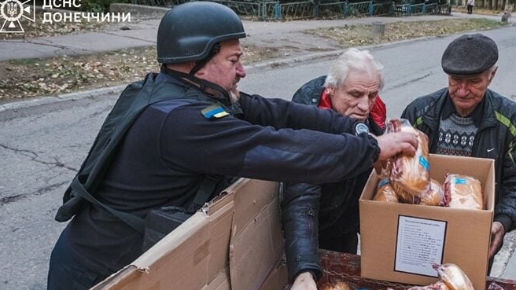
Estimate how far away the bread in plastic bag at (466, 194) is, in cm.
243.4
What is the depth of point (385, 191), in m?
2.44
